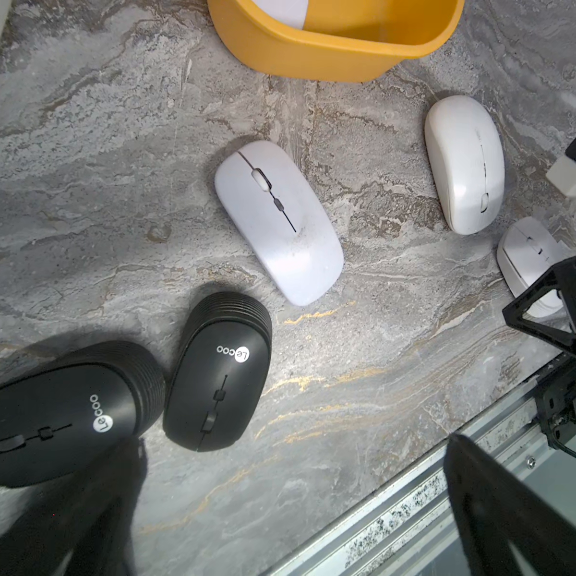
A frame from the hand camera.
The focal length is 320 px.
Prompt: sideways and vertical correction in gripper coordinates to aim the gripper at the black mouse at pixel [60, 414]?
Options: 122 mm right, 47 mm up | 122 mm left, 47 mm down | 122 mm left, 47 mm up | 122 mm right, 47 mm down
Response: 122 mm left, 47 mm down

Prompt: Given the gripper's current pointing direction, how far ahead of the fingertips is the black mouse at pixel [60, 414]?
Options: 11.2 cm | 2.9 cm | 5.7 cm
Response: 5.7 cm

